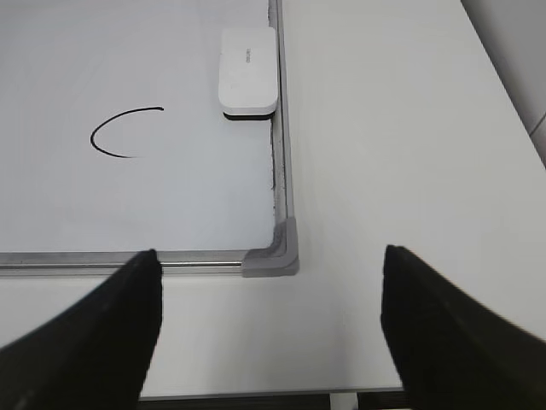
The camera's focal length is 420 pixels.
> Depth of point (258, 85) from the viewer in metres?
0.441 m
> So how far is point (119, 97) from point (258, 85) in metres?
0.150 m
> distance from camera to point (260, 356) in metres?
0.306 m
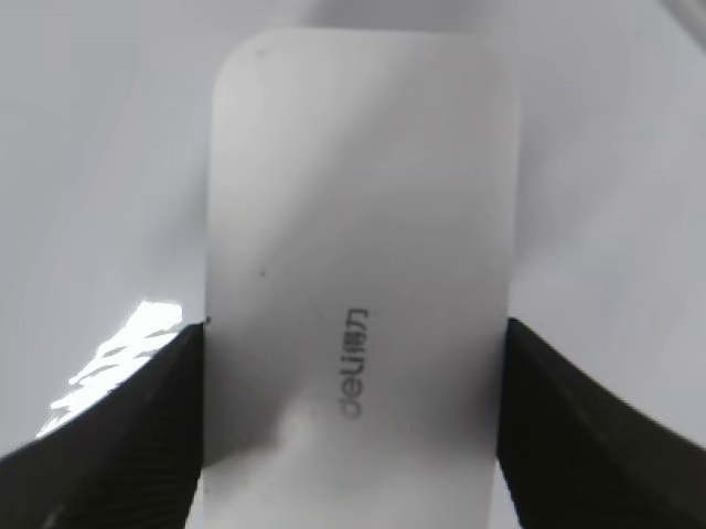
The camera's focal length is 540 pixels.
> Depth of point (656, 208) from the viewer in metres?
0.222 m
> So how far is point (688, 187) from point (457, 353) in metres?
0.171 m
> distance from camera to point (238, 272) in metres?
0.105 m
